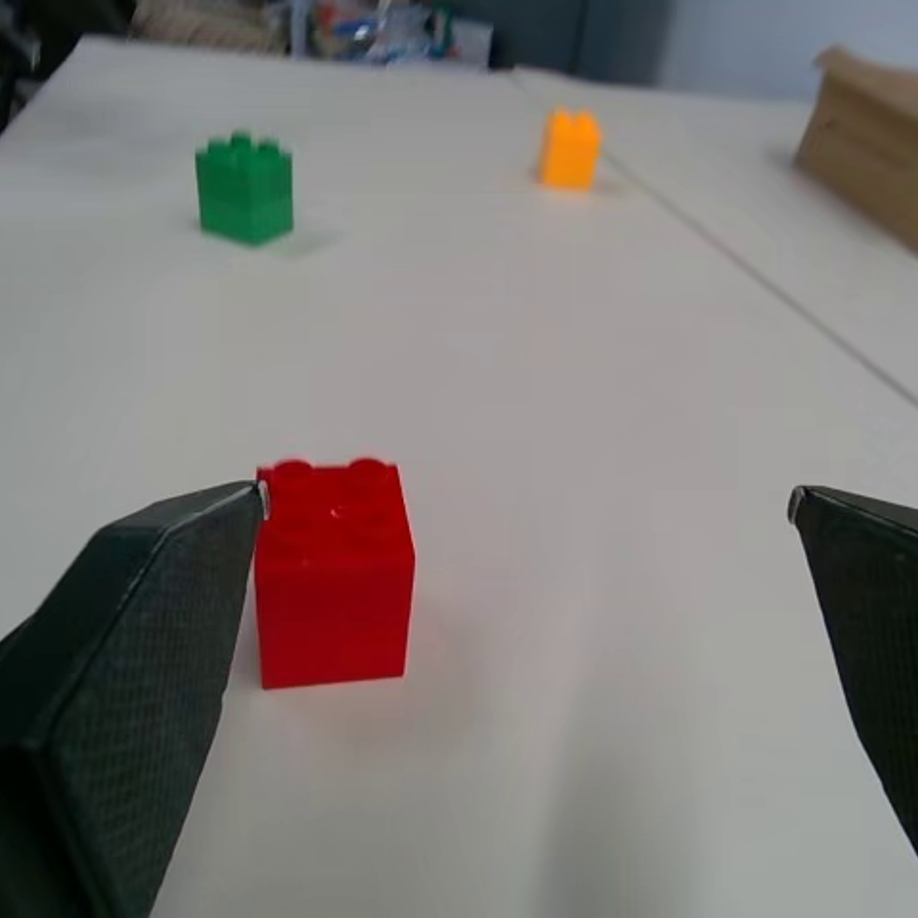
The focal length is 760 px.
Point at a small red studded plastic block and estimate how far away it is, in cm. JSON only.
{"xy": [333, 549], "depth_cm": 14.5}
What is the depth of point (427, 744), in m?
0.152
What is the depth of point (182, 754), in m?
0.073
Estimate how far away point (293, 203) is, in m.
0.352
